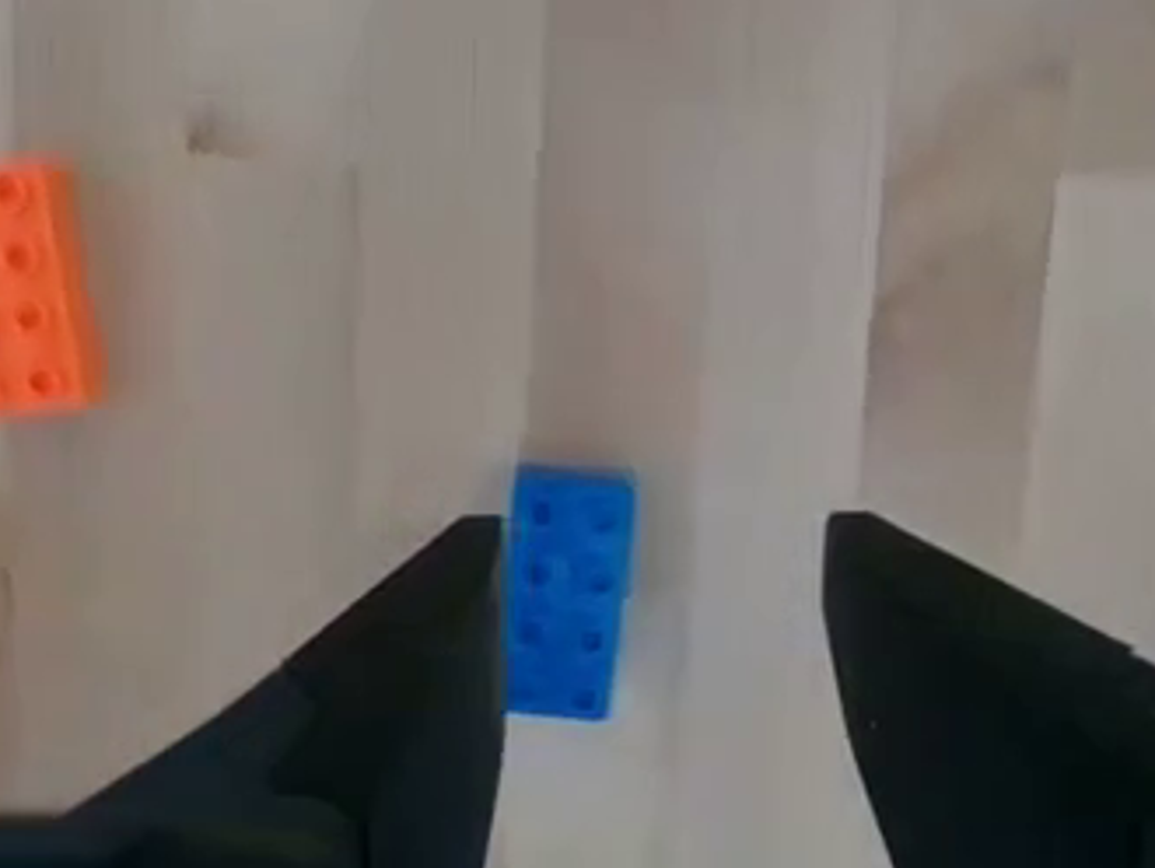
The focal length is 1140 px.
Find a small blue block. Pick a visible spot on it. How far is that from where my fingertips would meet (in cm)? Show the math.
Where the fingertips would meet: pixel (658, 581), depth ≈ 10.9 cm
Small blue block: pixel (565, 589), depth ≈ 29.9 cm
Forward = object depth - fingertip depth = 29.9 - 10.9 = 19.0 cm
Right of the fingertips ≈ -0.6 cm
Down from the fingertips ≈ 3.5 cm
Distance = √(forward² + right² + down²) = √(19.0² + (-0.6)² + 3.5²) = 19.3 cm
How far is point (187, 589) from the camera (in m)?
0.318
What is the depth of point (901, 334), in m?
0.314
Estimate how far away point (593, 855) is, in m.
0.330
